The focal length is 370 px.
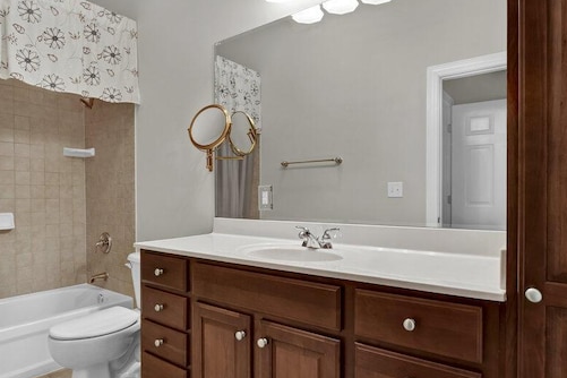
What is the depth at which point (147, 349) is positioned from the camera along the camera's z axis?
5.37 feet

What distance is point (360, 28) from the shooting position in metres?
1.65

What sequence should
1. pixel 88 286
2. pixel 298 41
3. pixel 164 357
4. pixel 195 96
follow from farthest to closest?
pixel 88 286
pixel 195 96
pixel 298 41
pixel 164 357

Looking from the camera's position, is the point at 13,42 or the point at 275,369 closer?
the point at 275,369

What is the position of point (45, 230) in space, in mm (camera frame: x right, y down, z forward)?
(-1894, 331, 2857)

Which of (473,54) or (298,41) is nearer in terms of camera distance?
(473,54)

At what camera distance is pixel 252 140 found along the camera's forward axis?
2.01 metres

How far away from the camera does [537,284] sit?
813 millimetres

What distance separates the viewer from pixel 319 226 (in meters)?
1.72

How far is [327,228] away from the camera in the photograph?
1700 mm

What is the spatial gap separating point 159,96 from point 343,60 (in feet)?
4.28

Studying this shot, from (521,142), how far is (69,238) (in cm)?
320

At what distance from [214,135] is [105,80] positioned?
904mm

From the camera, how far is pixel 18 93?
2.73m

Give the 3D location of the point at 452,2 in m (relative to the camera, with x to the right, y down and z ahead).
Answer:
(0.63, -0.70, 1.43)

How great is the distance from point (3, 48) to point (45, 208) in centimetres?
137

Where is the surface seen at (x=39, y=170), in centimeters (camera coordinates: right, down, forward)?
(-192, -14, 284)

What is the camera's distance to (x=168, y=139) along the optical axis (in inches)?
93.4

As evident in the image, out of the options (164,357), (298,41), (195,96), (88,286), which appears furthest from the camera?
(88,286)

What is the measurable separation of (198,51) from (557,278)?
6.72ft

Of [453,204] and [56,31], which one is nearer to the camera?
[453,204]

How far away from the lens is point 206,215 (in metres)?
2.16

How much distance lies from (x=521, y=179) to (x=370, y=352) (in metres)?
0.58
